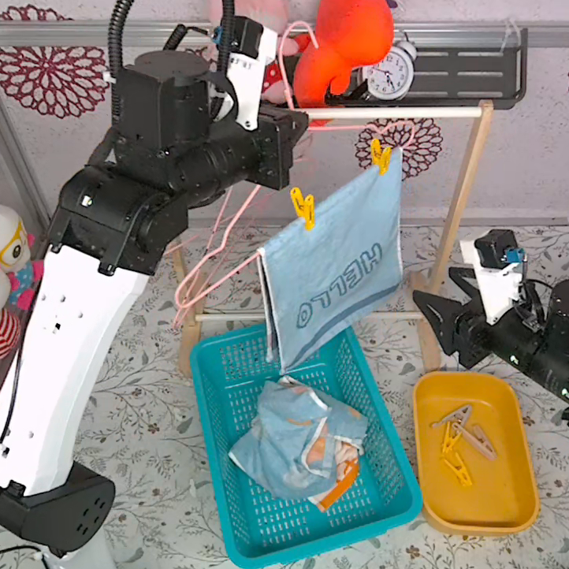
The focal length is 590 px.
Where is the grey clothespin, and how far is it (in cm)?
(459, 414), 94.9 cm
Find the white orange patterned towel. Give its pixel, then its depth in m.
(347, 455), 0.891 m
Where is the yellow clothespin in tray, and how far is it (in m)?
(455, 464), 0.893 m
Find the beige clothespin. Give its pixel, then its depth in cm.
(474, 434), 92.0 cm
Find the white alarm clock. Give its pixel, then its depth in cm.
(390, 79), 91.9 cm
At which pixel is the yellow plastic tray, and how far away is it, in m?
(475, 455), 0.905 m
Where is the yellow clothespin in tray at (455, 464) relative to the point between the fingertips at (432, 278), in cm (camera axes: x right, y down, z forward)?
8.3, 28.3, 21.0
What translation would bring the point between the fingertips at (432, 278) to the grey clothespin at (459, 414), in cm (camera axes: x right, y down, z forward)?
10.5, 22.0, 26.5
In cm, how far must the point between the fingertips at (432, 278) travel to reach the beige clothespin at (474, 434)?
36.1
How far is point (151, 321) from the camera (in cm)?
109.3
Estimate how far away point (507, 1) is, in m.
0.927
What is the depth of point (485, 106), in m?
0.725
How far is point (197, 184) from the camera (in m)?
0.492
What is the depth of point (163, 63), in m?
0.445
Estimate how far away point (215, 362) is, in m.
0.960
